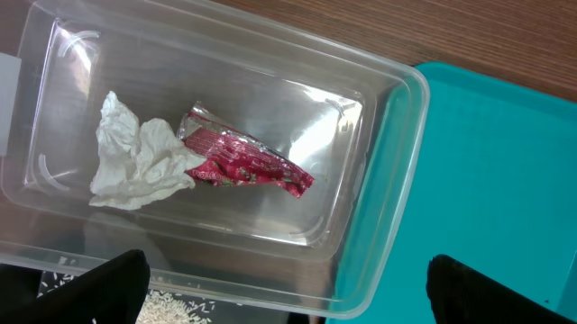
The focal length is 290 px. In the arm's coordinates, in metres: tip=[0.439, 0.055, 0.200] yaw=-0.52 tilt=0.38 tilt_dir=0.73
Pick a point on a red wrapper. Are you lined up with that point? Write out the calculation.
Red wrapper: at (243, 163)
Going straight down, the gripper lands at: (264, 182)
Error right in the image ≈ -0.018 m
Error up in the image ≈ 0.017 m
Image right, in the arm's axes = (cos(yaw), sin(yaw)) = (cos(-0.52), sin(-0.52)) = (0.868, -0.497)
Image up, in the arm's axes = (-sin(yaw), cos(yaw)) = (0.497, 0.868)
Move = error right × image right + error up × image up = -0.018 × (0.868, -0.497) + 0.017 × (0.497, 0.868) = (-0.007, 0.024) m
Goal = tip + move = (0.439, 0.055) + (-0.007, 0.024) = (0.432, 0.079) m
Distance to move = √((-0.007)² + 0.024²) = 0.025 m
Lined up (within 0.02 m)? 0.025 ≥ 0.02, so no
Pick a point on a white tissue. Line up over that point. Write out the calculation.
White tissue: at (147, 158)
Going straight down, the gripper lands at: (264, 182)
Error right in the image ≈ -0.096 m
Error up in the image ≈ 0.022 m
Image right, in the arm's axes = (cos(yaw), sin(yaw)) = (cos(-0.52), sin(-0.52)) = (0.868, -0.497)
Image up, in the arm's axes = (-sin(yaw), cos(yaw)) = (0.497, 0.868)
Move = error right × image right + error up × image up = -0.096 × (0.868, -0.497) + 0.022 × (0.497, 0.868) = (-0.072, 0.067) m
Goal = tip + move = (0.439, 0.055) + (-0.072, 0.067) = (0.367, 0.122) m
Distance to move = √((-0.072)² + 0.067²) = 0.098 m
Lined up before moving (within 0.02 m)? 0.098 ≥ 0.02, so no
